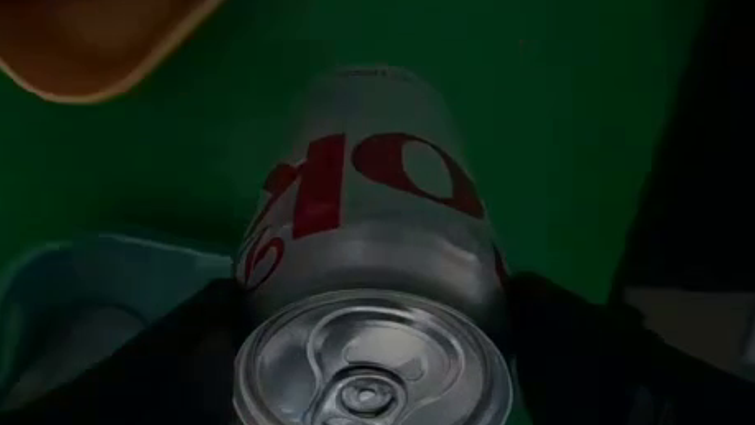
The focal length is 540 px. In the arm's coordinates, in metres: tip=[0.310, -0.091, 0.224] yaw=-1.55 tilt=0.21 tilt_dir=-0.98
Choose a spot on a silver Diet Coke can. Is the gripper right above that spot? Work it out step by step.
Silver Diet Coke can: pixel (367, 305)
Where the gripper would land: (362, 302)
Gap right in the image ≈ -0.003 m
Gap up in the image ≈ 0.006 m
Image right, in the arm's axes = (cos(yaw), sin(yaw)) = (cos(-1.55), sin(-1.55)) = (0.021, -1.000)
Image up, in the arm's axes = (-sin(yaw), cos(yaw)) = (1.000, 0.021)
Move = gap right × image right + gap up × image up = -0.003 × (0.021, -1.000) + 0.006 × (1.000, 0.021) = (0.006, 0.003) m
Goal = tip + move = (0.310, -0.091) + (0.006, 0.003) = (0.316, -0.088) m
Length of the move = √(0.006² + 0.003²) = 0.007 m
Lined up (within 0.02 m)? 0.007 < 0.02, so yes
